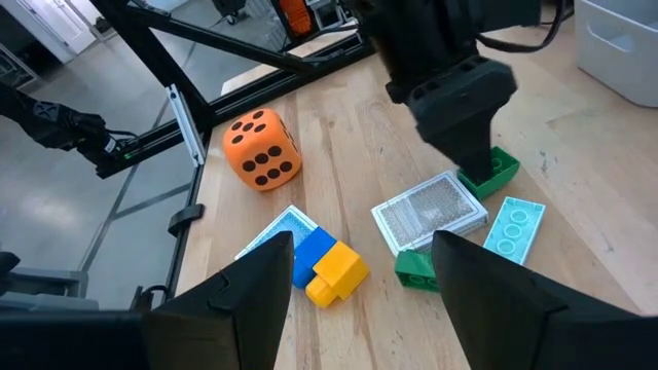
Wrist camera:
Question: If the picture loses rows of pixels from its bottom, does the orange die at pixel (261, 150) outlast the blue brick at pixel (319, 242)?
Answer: Yes

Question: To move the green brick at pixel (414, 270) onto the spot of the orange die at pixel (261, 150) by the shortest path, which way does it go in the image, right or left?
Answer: Left

